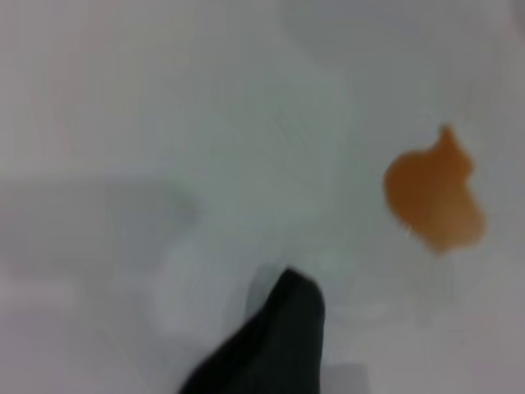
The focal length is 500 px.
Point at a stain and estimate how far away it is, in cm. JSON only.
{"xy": [435, 197], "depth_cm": 29.6}
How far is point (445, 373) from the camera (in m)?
0.27
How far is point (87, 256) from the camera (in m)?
0.25
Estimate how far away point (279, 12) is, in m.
0.31
